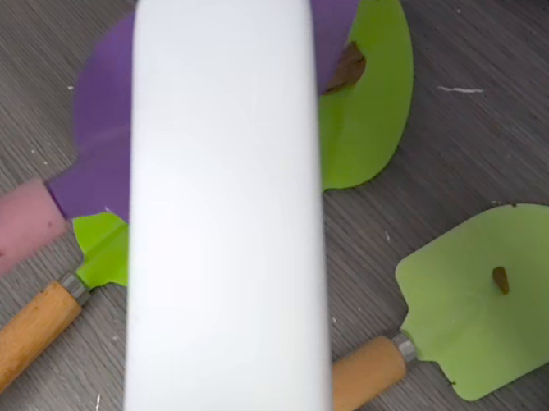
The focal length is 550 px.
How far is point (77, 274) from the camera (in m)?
0.292
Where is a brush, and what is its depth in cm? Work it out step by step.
Position in the image: (222, 189)
Edge pixels: (125, 363), (329, 363)
Apparent size = 329 - 125 = 204 px
Actual size ≈ 2.9 cm
Distance = focal length * actual size / apparent size = 550 * 2.9 / 204 = 7.8 cm
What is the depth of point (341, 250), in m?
0.287
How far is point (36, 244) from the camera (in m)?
0.160
